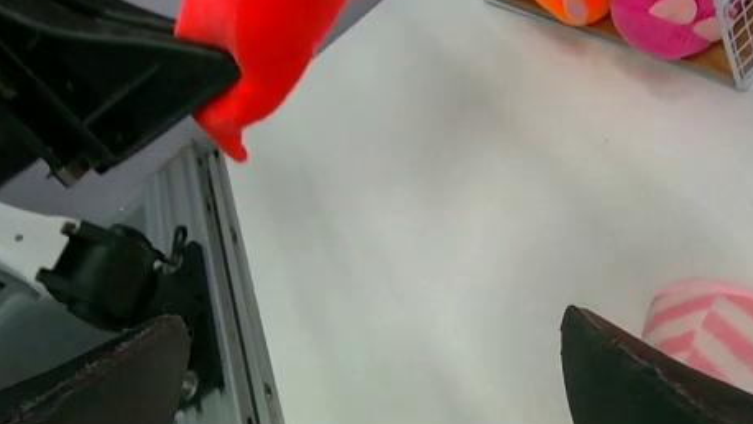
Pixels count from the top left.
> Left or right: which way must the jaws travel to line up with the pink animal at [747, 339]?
Right.
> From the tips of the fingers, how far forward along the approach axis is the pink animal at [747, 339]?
7.6 centimeters.
